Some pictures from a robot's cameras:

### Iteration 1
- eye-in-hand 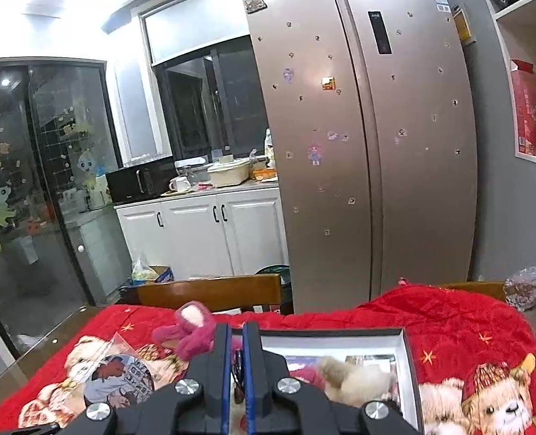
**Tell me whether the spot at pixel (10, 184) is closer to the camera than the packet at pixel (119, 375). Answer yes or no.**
no

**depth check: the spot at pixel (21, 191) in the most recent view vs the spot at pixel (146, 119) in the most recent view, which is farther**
the spot at pixel (146, 119) in the most recent view

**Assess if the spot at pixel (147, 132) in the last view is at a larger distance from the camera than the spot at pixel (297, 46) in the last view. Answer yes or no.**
yes


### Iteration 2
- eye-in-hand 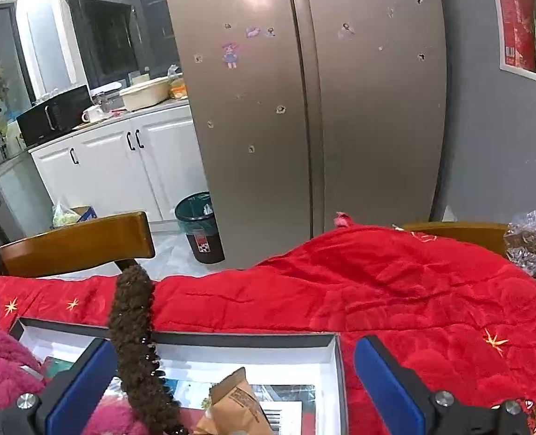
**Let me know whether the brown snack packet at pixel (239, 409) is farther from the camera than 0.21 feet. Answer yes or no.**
yes

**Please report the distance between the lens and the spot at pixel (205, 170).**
approximately 3.5 feet

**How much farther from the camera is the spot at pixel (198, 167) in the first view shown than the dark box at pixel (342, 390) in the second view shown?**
6.2 feet


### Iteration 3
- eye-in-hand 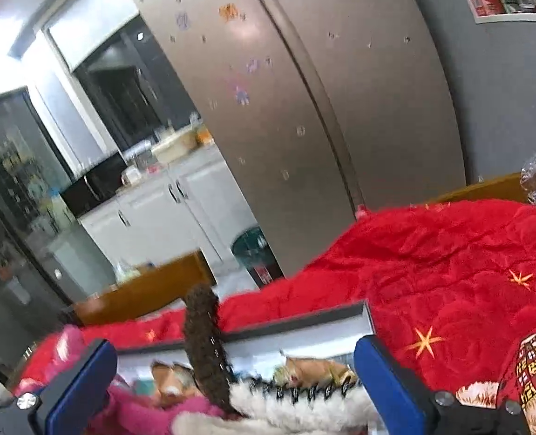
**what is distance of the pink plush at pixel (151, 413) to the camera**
approximately 0.6 feet


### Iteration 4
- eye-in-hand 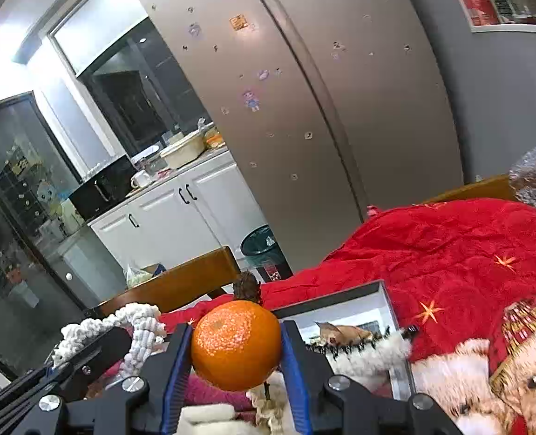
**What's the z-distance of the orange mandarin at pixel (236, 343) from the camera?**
approximately 0.3 feet


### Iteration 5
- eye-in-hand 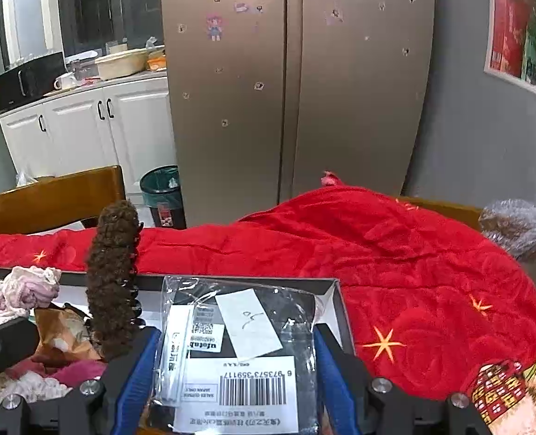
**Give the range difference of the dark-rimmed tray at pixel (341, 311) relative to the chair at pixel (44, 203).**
approximately -0.7 feet

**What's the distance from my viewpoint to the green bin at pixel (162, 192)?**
approximately 4.1 feet

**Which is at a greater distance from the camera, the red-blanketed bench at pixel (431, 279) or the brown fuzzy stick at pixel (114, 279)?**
the red-blanketed bench

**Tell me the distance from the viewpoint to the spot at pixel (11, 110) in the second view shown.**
approximately 4.3 feet


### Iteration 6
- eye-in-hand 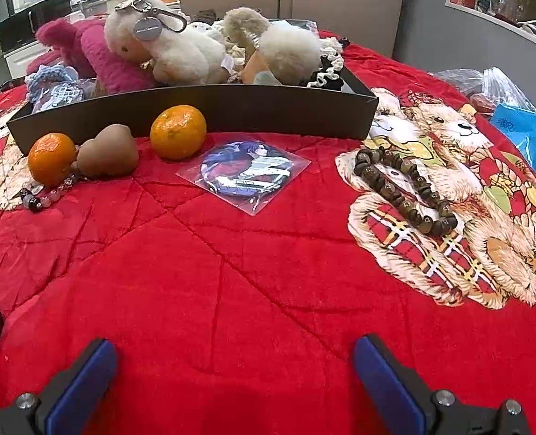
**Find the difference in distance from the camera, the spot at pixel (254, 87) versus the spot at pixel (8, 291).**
approximately 0.3 feet

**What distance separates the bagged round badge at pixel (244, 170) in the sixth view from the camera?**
approximately 0.6 feet

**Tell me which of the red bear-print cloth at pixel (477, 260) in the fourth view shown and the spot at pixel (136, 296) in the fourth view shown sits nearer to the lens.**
the red bear-print cloth at pixel (477, 260) in the fourth view shown

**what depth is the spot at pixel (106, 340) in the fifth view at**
approximately 0.4 feet

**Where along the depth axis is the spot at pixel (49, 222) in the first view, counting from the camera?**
approximately 5.0 feet

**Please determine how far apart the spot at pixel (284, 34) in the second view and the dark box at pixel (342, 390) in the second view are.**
approximately 3.0 feet

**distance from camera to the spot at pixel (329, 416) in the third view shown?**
approximately 0.4 feet

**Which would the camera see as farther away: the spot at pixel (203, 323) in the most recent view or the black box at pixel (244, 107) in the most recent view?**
the black box at pixel (244, 107) in the most recent view

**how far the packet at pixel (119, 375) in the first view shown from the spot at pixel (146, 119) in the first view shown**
approximately 7.7 feet

